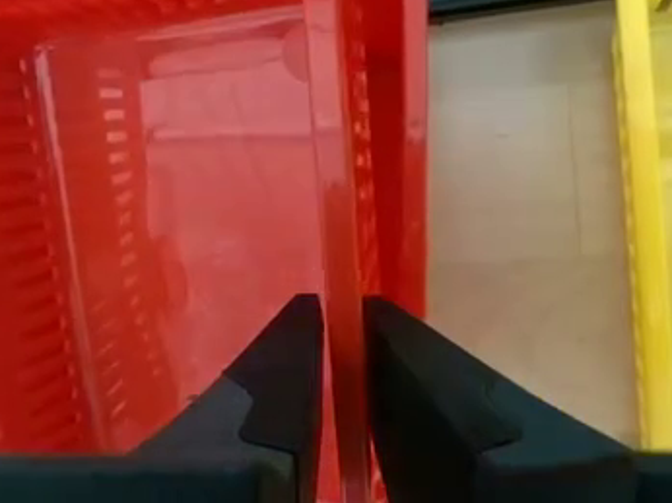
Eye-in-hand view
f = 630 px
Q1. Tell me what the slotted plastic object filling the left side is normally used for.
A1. It is normally used for storing or carrying things.

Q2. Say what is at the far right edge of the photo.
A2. It is the yellow plastic edge of something.

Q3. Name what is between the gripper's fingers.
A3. The rim of a red basket

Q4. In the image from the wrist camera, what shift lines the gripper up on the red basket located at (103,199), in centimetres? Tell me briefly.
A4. 6.1 cm left and 0.1 cm up, then it's aligned.

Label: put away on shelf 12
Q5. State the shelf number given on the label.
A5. Shelf 12

